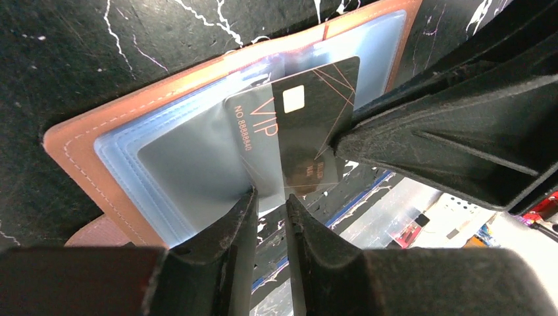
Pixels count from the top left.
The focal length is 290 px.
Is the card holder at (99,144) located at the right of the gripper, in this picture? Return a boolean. false
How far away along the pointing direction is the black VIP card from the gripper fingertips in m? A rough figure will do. About 0.01 meters.
